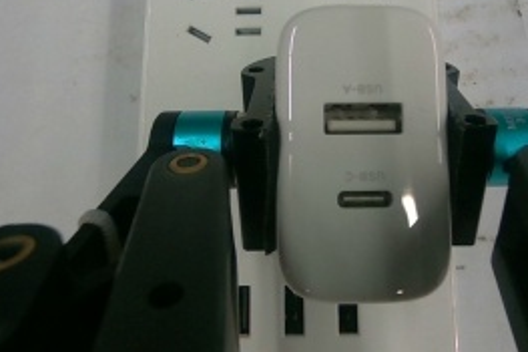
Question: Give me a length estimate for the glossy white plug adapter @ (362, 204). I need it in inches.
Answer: 2.3 inches

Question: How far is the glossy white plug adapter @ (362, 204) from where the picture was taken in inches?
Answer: 3.4 inches

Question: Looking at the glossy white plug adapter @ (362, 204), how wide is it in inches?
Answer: 1.3 inches

